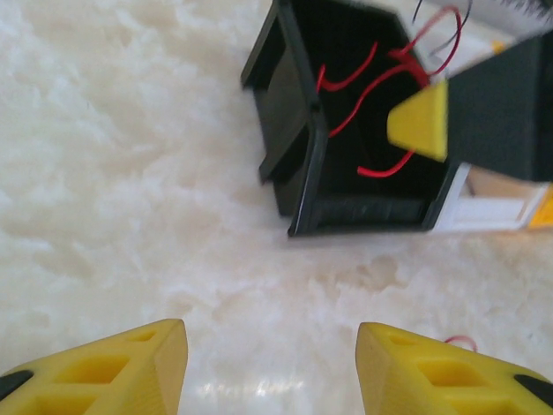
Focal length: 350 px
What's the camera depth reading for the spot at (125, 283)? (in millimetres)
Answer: 186 millimetres
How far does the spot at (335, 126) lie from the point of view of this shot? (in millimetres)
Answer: 310 millimetres
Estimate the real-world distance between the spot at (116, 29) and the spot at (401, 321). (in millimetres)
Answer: 306 millimetres
